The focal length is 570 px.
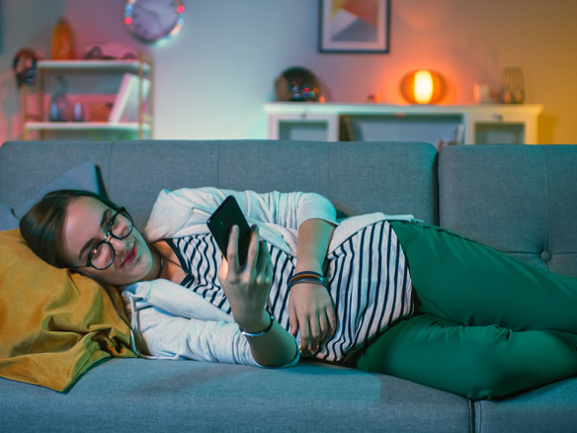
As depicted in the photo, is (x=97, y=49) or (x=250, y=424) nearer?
(x=250, y=424)

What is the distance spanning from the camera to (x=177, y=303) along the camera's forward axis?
122cm

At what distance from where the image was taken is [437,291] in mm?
1194

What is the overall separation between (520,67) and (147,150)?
3.23 m

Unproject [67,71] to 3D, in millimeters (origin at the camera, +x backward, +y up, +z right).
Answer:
(-4069, 1039, -1585)

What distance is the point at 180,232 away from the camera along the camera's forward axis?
4.55 ft

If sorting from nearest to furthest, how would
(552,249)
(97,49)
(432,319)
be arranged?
(432,319), (552,249), (97,49)

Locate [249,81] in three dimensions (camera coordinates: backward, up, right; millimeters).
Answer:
(-4081, 964, -280)

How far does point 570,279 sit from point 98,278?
1011mm

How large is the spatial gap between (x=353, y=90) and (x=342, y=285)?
305 cm

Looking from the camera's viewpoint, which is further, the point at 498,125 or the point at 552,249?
the point at 498,125

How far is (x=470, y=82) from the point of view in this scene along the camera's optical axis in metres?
4.01

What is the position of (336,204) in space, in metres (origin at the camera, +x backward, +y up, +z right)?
(-1.57, 0.03, 0.13)

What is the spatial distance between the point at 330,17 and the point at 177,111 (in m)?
1.27

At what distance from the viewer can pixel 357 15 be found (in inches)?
158

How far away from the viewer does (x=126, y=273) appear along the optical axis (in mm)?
1237

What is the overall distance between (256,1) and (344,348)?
3.40 meters

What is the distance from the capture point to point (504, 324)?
1.17 metres

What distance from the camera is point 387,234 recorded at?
4.21 ft

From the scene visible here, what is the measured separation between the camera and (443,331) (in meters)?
1.09

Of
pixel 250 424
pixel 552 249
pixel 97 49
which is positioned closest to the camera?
pixel 250 424

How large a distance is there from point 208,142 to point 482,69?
2940 millimetres
